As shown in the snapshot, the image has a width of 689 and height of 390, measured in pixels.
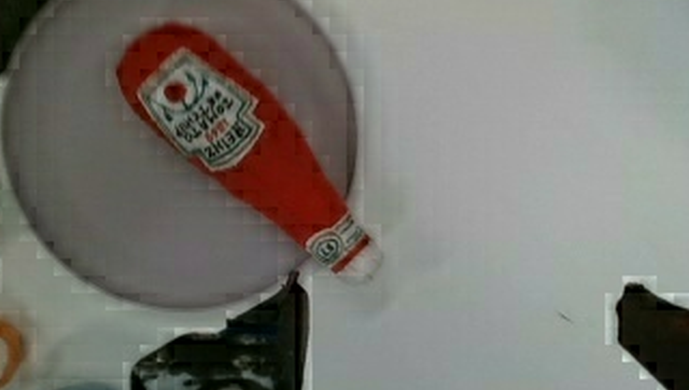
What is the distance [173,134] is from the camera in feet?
1.280

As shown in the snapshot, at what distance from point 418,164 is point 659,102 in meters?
0.172

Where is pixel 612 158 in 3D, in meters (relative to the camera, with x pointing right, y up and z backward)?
(0.180, 0.025, -0.451)

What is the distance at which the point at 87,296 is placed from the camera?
1.382ft

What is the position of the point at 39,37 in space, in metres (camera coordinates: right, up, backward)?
(-0.193, 0.099, -0.416)

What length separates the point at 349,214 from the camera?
0.407m

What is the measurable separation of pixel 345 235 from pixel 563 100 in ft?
0.583

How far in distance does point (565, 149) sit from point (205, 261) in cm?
24.9

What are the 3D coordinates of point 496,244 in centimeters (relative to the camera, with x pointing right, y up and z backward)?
(10.0, -3.3, -44.1)

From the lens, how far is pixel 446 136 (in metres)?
0.441

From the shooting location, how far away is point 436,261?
437 millimetres

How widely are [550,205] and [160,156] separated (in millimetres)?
257

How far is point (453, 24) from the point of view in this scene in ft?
1.458

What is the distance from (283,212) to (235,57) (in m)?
0.105

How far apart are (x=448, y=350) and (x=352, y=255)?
9.5 cm

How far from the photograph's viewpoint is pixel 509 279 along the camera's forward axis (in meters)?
0.441

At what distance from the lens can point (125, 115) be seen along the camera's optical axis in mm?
419

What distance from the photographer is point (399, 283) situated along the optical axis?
43.5cm
